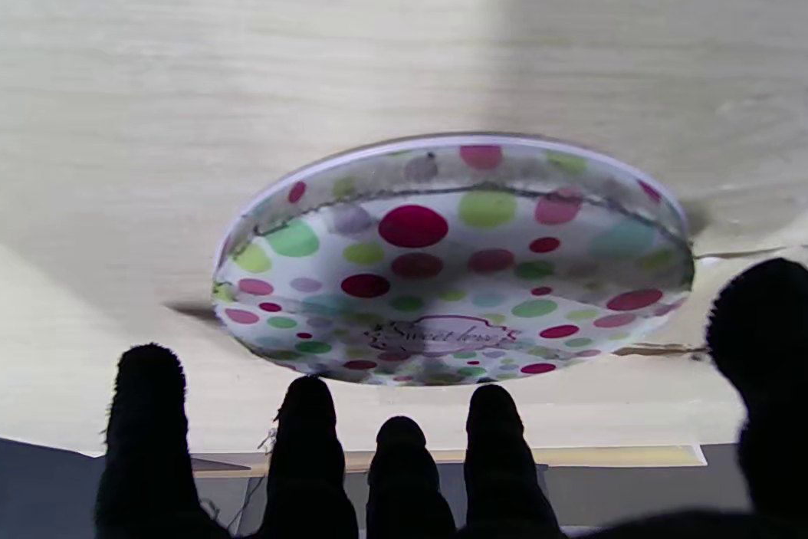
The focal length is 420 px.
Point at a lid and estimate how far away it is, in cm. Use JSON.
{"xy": [445, 264], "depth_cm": 7.6}
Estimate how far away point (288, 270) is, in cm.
9.6
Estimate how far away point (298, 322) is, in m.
0.12
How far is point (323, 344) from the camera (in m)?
0.12
